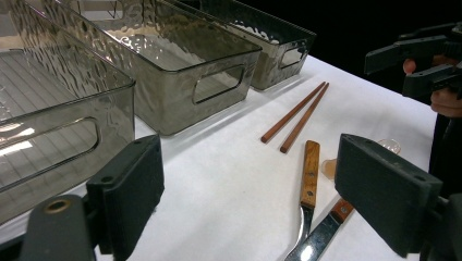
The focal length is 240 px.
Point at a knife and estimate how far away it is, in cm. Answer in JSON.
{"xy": [312, 248], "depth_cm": 18.0}
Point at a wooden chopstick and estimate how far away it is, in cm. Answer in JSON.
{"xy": [288, 144], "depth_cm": 27.5}
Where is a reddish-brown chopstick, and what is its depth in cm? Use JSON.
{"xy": [278, 126], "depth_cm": 30.0}
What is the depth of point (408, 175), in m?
0.07
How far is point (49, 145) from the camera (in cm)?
20.4
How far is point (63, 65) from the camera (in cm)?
25.0
